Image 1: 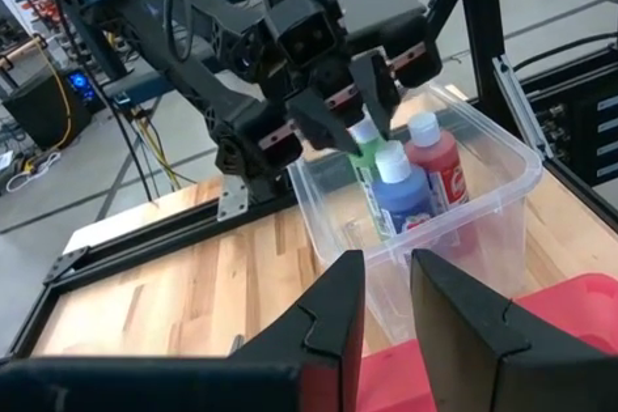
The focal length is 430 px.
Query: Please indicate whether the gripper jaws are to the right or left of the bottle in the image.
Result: Left
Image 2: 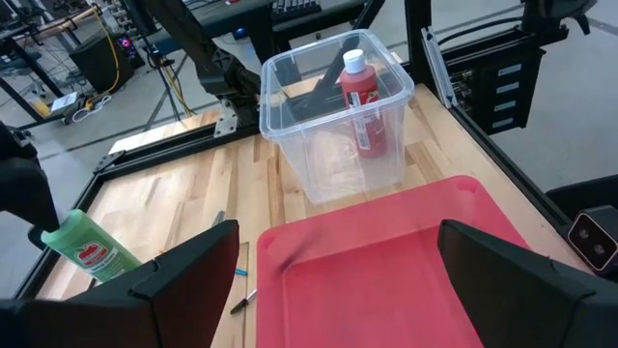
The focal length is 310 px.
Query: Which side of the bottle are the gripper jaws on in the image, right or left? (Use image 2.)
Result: Right
